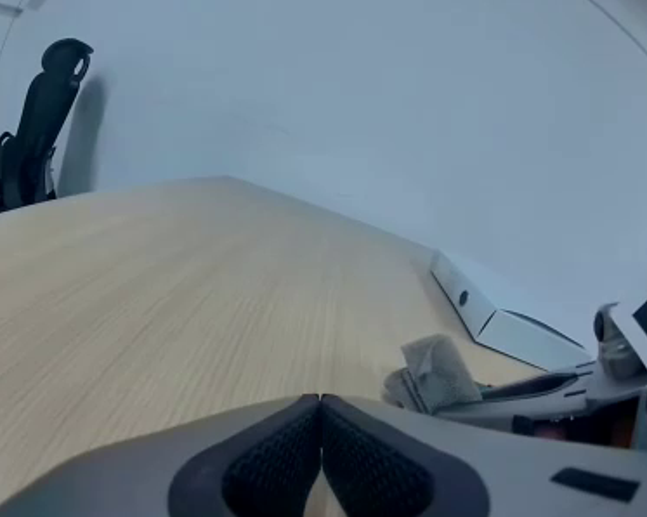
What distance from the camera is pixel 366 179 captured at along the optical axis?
0.910 m

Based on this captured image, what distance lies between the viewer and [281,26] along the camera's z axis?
30.33 inches

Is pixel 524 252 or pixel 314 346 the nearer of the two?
pixel 314 346

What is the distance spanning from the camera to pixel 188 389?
153 mm

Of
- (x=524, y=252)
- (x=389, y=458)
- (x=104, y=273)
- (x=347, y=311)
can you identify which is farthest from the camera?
(x=524, y=252)

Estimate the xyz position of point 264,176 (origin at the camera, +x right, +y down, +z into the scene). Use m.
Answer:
(-0.218, -0.308, 0.941)

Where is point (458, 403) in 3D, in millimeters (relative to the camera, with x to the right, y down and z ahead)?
(89, 95, 149)

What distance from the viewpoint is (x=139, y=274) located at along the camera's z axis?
0.788ft

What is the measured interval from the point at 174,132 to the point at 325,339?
108.6 cm

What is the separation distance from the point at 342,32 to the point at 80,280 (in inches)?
40.94

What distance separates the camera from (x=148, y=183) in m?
1.010

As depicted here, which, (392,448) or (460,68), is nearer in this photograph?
(392,448)

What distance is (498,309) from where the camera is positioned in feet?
1.046

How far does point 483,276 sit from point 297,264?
368mm

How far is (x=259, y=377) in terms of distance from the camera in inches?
7.32

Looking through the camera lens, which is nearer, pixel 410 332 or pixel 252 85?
pixel 410 332

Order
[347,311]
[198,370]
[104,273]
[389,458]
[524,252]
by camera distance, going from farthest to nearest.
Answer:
[524,252]
[347,311]
[104,273]
[198,370]
[389,458]

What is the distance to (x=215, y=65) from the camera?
2.732 ft

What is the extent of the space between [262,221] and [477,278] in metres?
0.439

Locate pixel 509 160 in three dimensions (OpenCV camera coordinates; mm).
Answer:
(688, -365, 833)

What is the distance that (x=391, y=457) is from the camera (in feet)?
0.213

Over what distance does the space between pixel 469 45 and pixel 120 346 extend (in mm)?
1209

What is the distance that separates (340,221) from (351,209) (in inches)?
6.51
